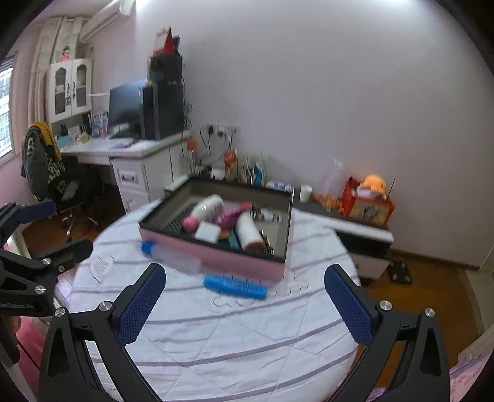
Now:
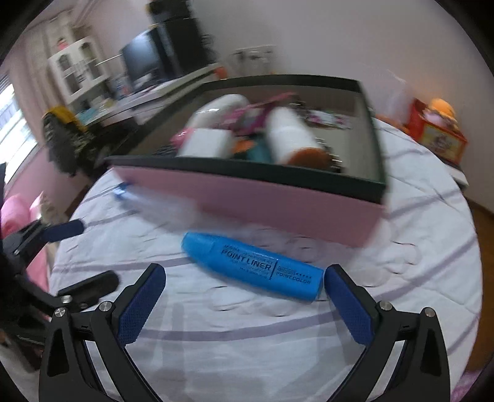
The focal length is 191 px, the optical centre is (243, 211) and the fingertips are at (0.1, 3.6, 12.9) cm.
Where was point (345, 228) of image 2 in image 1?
[270, 273]
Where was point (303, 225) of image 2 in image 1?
[253, 272]
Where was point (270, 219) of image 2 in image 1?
[238, 269]
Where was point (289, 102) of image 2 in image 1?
[249, 208]
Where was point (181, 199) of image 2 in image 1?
[191, 257]
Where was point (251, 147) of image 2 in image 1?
[229, 236]
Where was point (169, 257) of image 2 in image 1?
[189, 285]
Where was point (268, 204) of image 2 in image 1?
[238, 263]
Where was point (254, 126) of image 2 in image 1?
[230, 224]
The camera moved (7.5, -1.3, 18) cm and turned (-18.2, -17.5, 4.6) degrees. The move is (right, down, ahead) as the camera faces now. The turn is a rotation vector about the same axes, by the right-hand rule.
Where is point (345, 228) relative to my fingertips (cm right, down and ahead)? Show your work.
Match in image 1: (270, 273)
Lens distortion: too large to triangulate
Depth ≈ 11.2 cm
Right of the camera ≈ 6.7 cm
Down from the camera ≈ 1.1 cm
Offset = (right, down, depth) − fingertips = (6.7, 1.1, 11.2) − (0.1, 3.6, 12.9) = (6.6, -2.5, -1.7) cm
If I closed now, would that point be between the fingertips? no
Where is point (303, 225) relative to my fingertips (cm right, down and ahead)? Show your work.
Match in image 1: (253, 272)
Lens distortion: too large to triangulate
Depth ≈ 12.9 cm
Right of the camera ≈ 4.2 cm
Down from the camera ≈ 1.0 cm
Offset = (right, down, depth) − fingertips = (4.2, 1.0, 12.9) − (0.1, 3.6, 12.9) = (4.1, -2.6, 0.0) cm
If I closed now, would that point be between the fingertips? no
